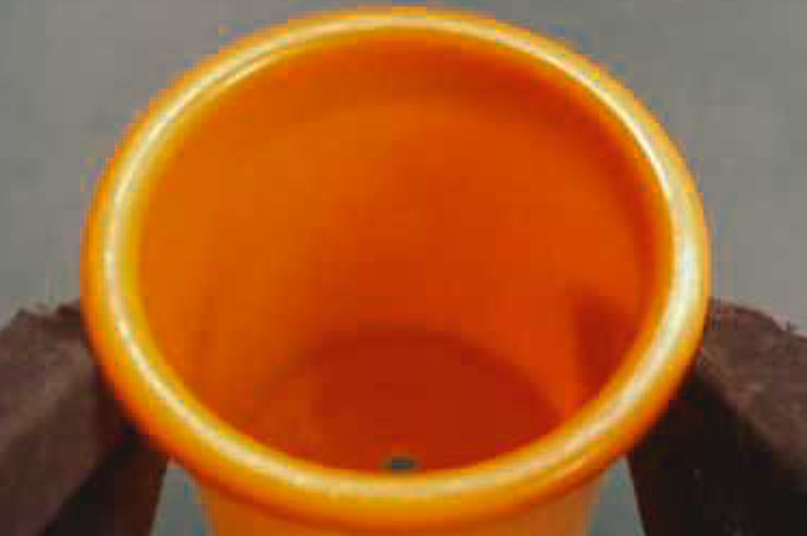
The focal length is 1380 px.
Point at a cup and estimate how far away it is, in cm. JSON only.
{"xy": [397, 305], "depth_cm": 16.2}
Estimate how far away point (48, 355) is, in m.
0.115
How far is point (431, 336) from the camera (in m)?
0.164
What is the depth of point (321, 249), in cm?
15.6
